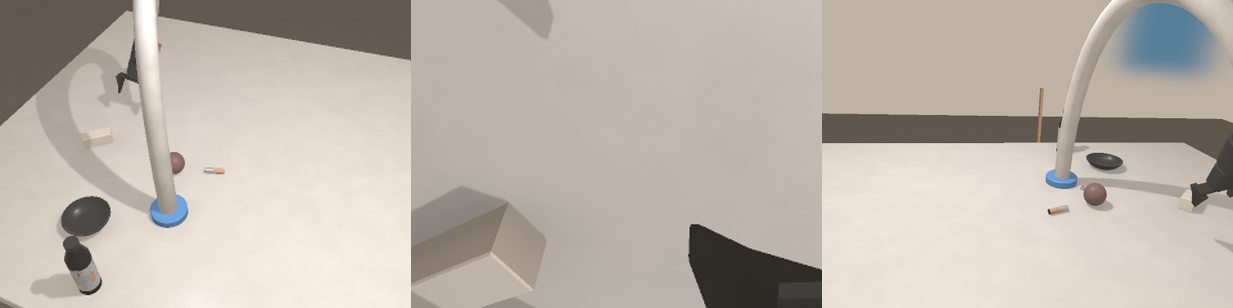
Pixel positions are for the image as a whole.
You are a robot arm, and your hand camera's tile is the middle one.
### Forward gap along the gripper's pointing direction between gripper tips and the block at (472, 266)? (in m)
0.092

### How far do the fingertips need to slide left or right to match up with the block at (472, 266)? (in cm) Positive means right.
-3.5

